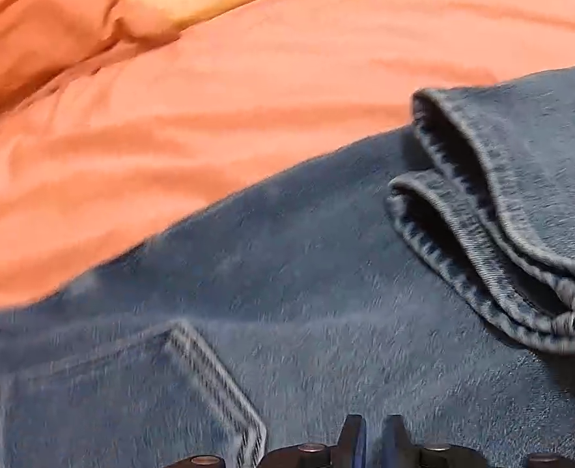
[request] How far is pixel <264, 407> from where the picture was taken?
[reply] Around 0.191 m
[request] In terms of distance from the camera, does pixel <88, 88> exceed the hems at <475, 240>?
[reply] Yes
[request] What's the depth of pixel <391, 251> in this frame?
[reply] Around 0.255 m
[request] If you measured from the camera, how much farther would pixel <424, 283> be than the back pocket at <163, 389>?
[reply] Around 0.038 m
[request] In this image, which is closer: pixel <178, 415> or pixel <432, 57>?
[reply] Pixel <178, 415>
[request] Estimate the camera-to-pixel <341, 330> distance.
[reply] Around 0.223 m
